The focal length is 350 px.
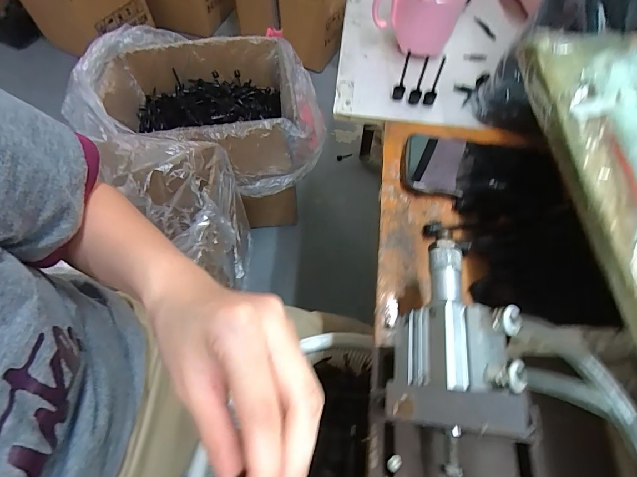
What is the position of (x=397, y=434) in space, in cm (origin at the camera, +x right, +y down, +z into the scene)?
(5.7, 14.0, 25.0)

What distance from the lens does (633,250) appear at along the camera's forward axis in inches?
7.48

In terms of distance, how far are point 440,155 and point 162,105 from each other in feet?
2.893

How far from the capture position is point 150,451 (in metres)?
0.374

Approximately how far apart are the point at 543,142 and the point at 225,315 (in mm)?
395

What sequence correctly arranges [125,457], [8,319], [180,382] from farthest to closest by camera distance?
[125,457]
[8,319]
[180,382]

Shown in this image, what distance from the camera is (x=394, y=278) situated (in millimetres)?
331

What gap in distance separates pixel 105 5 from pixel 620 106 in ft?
5.955

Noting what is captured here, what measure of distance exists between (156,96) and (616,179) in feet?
3.603

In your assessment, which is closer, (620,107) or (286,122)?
(620,107)

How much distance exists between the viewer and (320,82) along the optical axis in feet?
5.052

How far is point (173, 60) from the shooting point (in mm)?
945

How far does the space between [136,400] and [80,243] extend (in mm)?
179

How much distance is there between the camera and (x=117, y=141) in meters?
0.696

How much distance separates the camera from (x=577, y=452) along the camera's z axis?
21.5 centimetres

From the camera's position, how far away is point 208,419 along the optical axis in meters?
0.165

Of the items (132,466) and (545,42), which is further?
(132,466)

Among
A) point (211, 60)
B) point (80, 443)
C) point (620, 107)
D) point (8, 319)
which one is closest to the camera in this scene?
point (8, 319)

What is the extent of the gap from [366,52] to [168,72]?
708mm

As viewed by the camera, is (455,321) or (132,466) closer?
(455,321)

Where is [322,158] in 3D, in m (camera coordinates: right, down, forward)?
(0.016, -0.299, 1.305)

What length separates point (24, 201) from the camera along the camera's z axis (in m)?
0.210

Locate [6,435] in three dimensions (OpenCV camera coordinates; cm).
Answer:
(-17.6, 11.2, 19.8)
